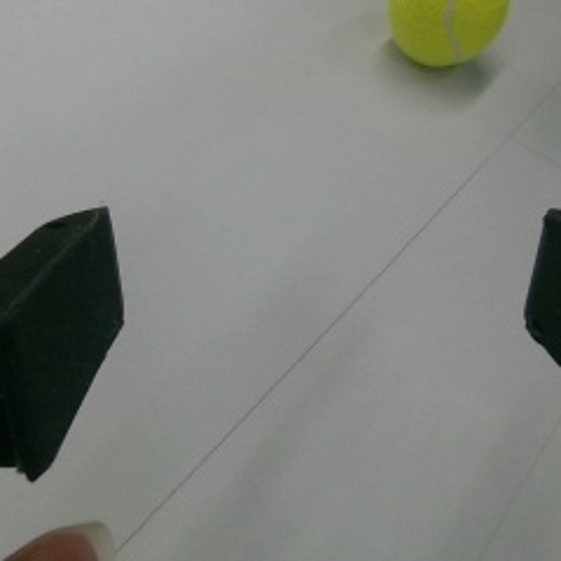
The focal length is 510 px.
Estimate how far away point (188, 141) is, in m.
0.262
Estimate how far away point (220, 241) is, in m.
0.230
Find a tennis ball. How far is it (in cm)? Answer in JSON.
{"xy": [447, 26], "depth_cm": 26.6}
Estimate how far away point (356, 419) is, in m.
0.192
